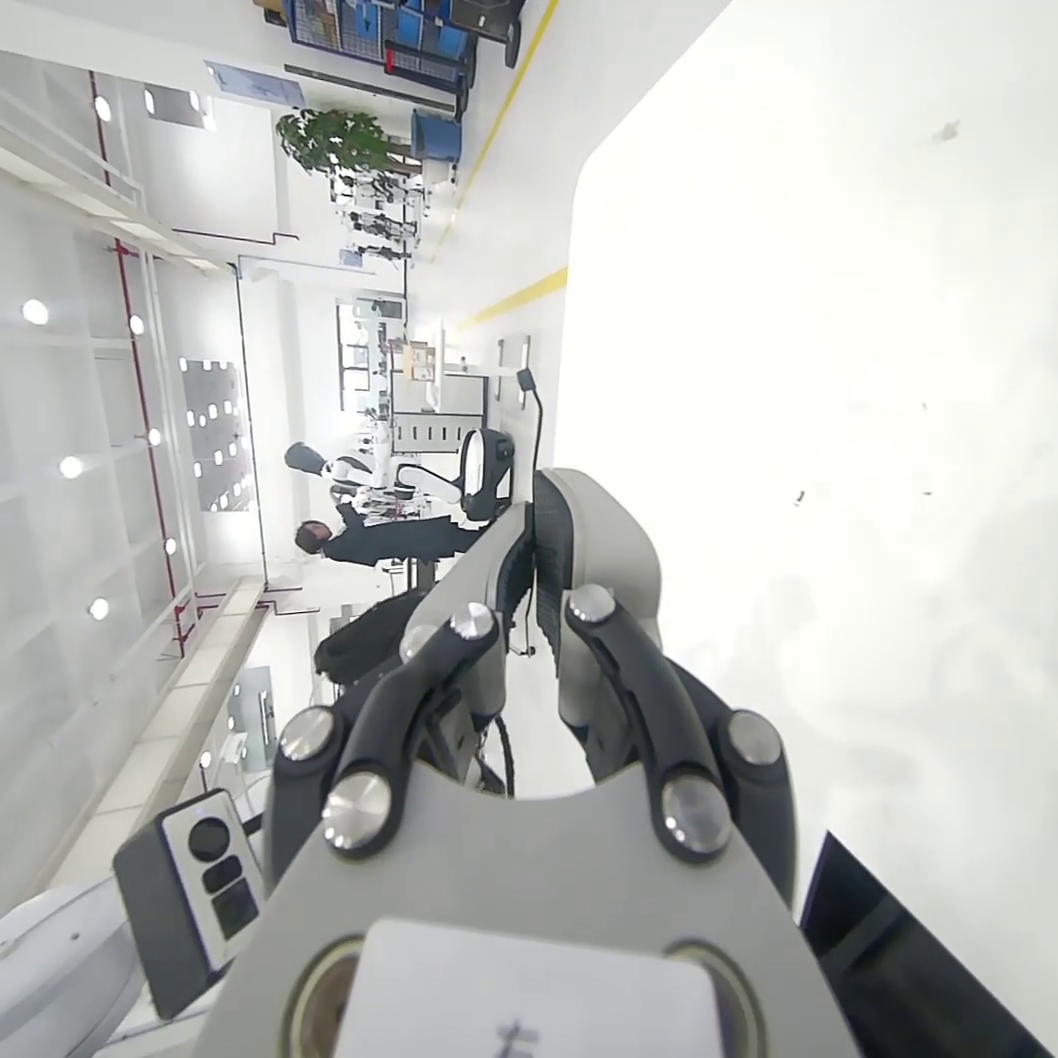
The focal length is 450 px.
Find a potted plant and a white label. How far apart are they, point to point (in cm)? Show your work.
Potted plant: at (328, 141), depth ≈ 428.3 cm
White label: at (430, 990), depth ≈ 4.3 cm
Gap in the image plane ≈ 395.6 cm
Depth gap = 428.3 - 4.3 = 424.0 cm
Straight-line distance = sqrt(gap in the image plane^2 + depth gap^2) = sqrt(395.6^2 + 424.0^2) = 579.9 cm
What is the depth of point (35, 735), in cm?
421.6
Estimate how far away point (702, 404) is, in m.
0.401
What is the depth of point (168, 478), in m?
6.133
